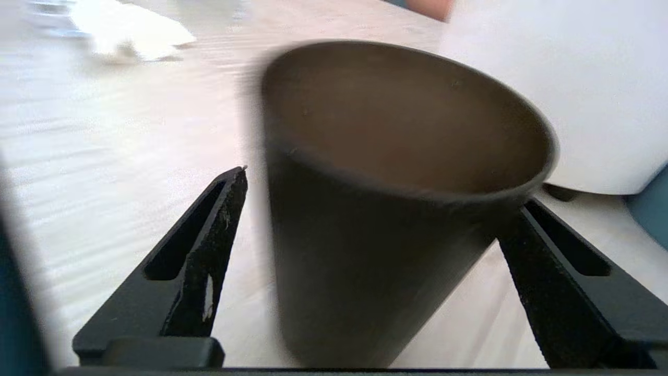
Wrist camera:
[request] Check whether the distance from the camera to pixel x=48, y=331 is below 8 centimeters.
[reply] nope
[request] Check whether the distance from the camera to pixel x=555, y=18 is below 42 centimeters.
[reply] yep
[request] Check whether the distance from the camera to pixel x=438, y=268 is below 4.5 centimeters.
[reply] nope
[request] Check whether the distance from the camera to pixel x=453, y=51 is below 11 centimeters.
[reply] nope
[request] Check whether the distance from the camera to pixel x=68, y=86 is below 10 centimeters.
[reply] nope
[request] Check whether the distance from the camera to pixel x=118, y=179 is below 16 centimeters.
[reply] nope
